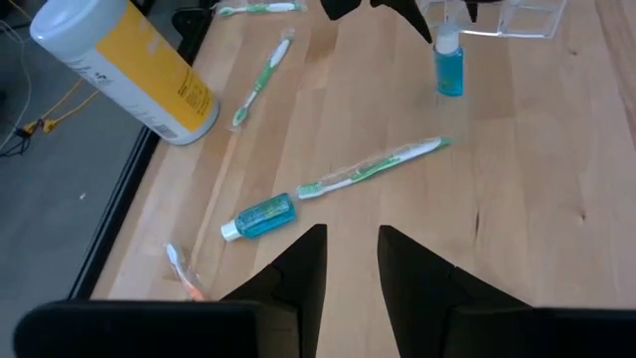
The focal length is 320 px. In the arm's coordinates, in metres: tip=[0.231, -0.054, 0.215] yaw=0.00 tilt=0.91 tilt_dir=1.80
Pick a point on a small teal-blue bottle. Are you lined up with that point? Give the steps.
Small teal-blue bottle: pixel (270, 214)
Where the gripper would land if lowered straight down: (402, 322)
Offset right in the picture ≈ -0.135 m
Offset up in the picture ≈ 0.120 m
Picture right, in the arm's axes = (cos(yaw), sin(yaw)) = (cos(0.00), sin(0.00)) = (1.000, 0.000)
Picture up, in the arm's axes = (-sin(yaw), cos(yaw)) = (0.000, 1.000)
Move = offset right × picture right + offset up × picture up = -0.135 × (1.000, 0.000) + 0.120 × (0.000, 1.000) = (-0.135, 0.120) m
Goal = tip + move = (0.231, -0.054) + (-0.135, 0.120) = (0.096, 0.066) m
Distance to move = √((-0.135)² + 0.120²) = 0.181 m
Lined up (within 0.02 m)? 0.181 ≥ 0.02, so no
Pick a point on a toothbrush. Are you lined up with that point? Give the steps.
Toothbrush: pixel (363, 170)
Where the gripper would land if lowered straight down: (402, 322)
Offset right in the picture ≈ -0.024 m
Offset up in the picture ≈ 0.166 m
Picture right, in the arm's axes = (cos(yaw), sin(yaw)) = (cos(0.00), sin(0.00)) = (1.000, 0.000)
Picture up, in the arm's axes = (-sin(yaw), cos(yaw)) = (0.000, 1.000)
Move = offset right × picture right + offset up × picture up = -0.024 × (1.000, 0.000) + 0.166 × (0.000, 1.000) = (-0.024, 0.166) m
Goal = tip + move = (0.231, -0.054) + (-0.024, 0.166) = (0.207, 0.112) m
Distance to move = √((-0.024)² + 0.166²) = 0.168 m
Lined up (within 0.02 m)? 0.168 ≥ 0.02, so no
